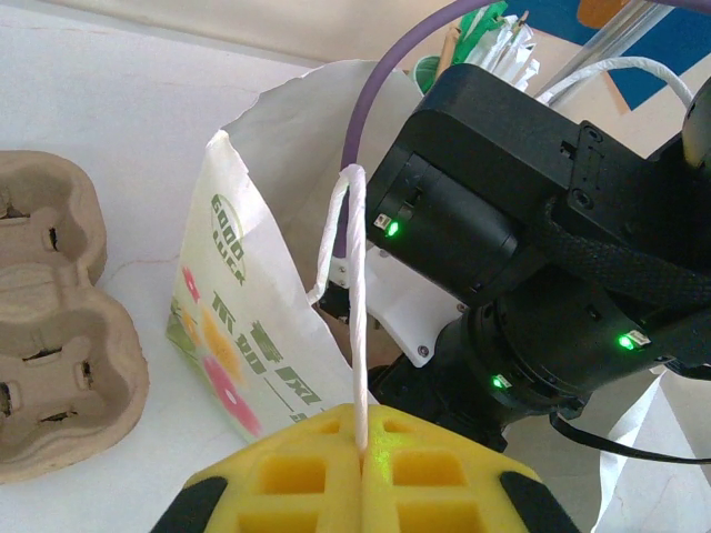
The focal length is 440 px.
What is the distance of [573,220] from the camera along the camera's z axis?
4.79 inches

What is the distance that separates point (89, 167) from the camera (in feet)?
1.317

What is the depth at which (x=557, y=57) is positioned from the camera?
769 mm

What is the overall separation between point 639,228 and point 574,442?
0.145 m

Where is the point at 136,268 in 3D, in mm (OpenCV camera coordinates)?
(-193, 2, 381)

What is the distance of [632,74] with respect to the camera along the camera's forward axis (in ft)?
2.404

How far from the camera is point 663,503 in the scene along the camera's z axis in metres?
0.544

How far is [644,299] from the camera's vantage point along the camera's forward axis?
0.387 ft

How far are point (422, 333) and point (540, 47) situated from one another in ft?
2.339

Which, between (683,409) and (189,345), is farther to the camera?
(683,409)

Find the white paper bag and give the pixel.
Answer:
(239,322)

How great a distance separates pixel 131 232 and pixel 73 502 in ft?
0.706

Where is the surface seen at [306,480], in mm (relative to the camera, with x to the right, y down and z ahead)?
(-8, 36, 73)

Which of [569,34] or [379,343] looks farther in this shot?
[569,34]

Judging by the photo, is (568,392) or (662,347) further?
(568,392)

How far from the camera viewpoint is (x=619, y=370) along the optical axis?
0.148 m

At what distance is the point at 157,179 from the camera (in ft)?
1.401

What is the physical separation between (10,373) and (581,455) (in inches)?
13.46
